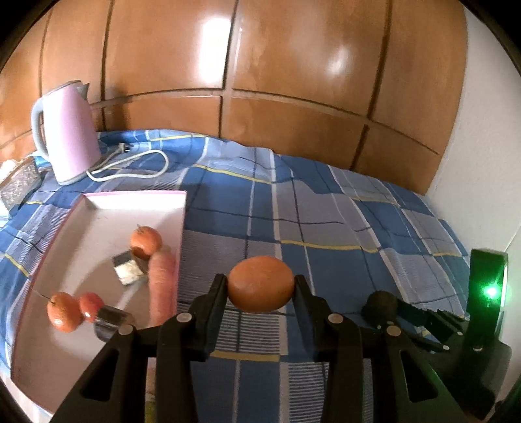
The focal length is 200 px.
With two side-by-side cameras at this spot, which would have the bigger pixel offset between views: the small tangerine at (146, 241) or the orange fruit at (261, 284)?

The orange fruit.

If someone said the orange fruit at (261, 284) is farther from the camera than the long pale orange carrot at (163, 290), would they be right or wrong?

Wrong.

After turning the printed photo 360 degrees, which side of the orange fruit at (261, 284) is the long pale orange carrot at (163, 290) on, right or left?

Left.

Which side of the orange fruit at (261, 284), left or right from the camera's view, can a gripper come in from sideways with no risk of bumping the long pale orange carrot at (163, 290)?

Right.

